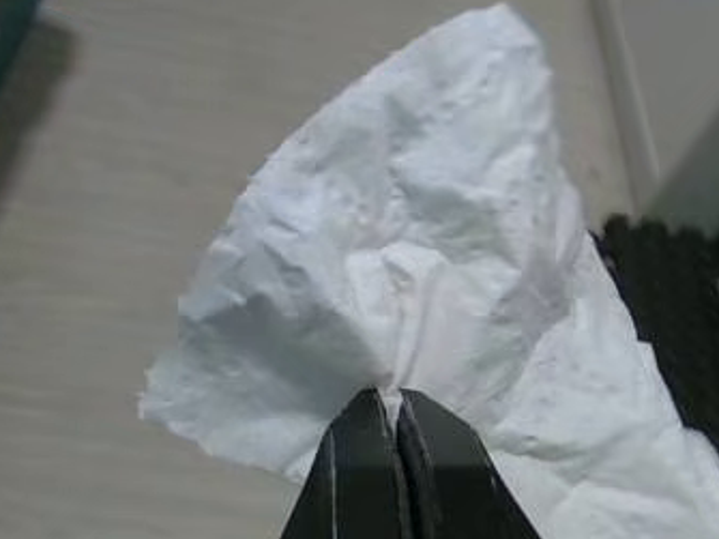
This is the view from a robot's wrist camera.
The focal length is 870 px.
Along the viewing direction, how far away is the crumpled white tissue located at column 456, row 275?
Approx. 12.5cm.
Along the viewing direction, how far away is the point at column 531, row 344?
Approx. 13.3cm.
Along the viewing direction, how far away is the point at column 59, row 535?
Approx. 85.1cm.
